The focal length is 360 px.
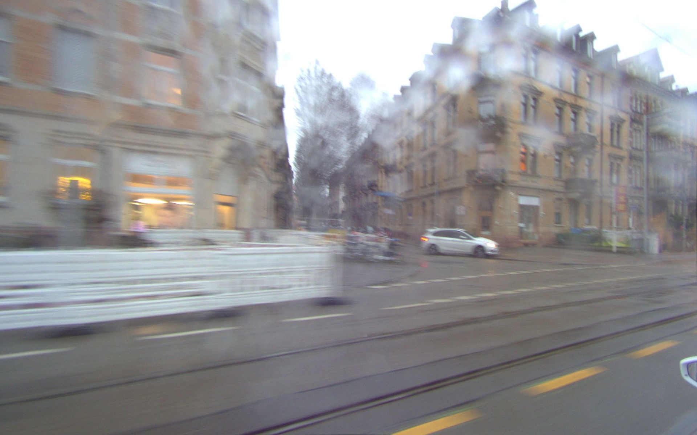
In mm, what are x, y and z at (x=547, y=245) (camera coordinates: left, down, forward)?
(-14891, 1864, 27153)

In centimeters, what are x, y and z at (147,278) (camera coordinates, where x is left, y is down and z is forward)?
(378, 105, 664)

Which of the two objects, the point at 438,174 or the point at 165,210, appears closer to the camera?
the point at 165,210

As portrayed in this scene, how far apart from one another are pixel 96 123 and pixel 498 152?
2378 cm

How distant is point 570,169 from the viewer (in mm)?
29227

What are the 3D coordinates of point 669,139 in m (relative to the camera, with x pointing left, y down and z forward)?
(-36.12, -8.76, 40.58)

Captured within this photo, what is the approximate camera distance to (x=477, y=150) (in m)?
26.7

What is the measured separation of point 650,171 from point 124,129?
47.2 meters

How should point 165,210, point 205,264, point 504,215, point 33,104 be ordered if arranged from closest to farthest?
point 205,264, point 165,210, point 33,104, point 504,215

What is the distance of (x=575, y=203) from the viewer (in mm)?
30711

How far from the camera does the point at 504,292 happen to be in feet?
27.8

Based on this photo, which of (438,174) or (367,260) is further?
(438,174)

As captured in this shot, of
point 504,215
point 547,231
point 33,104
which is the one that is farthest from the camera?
point 547,231

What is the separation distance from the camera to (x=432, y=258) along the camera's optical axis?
21.3 metres

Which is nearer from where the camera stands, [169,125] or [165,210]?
[165,210]

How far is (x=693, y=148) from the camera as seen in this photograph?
4397 centimetres

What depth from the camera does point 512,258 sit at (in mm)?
19003

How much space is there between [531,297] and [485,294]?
3.12 feet

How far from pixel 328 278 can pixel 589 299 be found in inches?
223

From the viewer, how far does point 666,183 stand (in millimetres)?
35610

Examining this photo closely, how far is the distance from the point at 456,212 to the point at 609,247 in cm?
981

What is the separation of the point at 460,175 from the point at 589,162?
1387 centimetres

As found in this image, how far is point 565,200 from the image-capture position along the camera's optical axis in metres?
29.9
